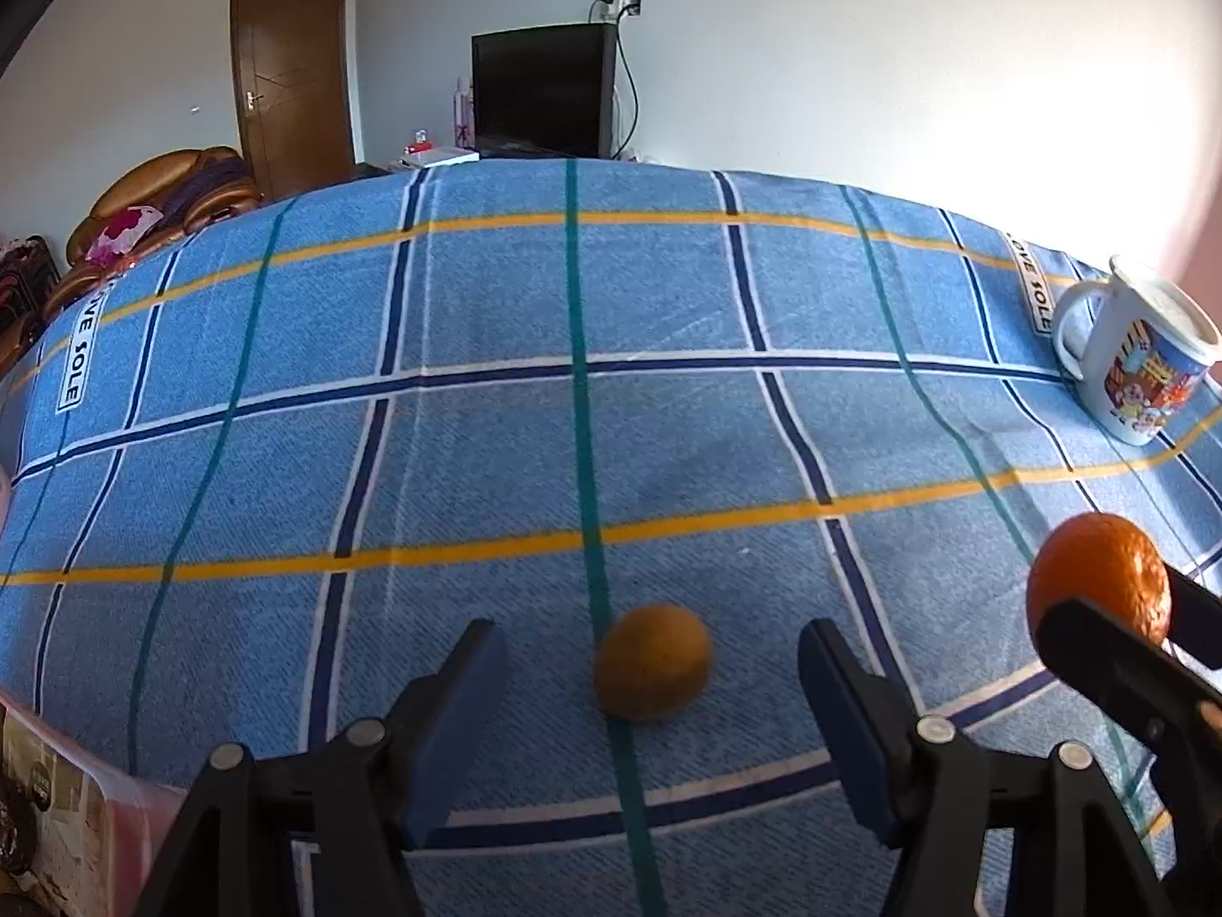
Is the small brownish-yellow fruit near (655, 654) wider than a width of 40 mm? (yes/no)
No
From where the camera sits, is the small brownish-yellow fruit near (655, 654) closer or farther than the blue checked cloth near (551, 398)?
Closer
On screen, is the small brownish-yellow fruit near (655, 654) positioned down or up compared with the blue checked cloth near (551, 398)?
Down
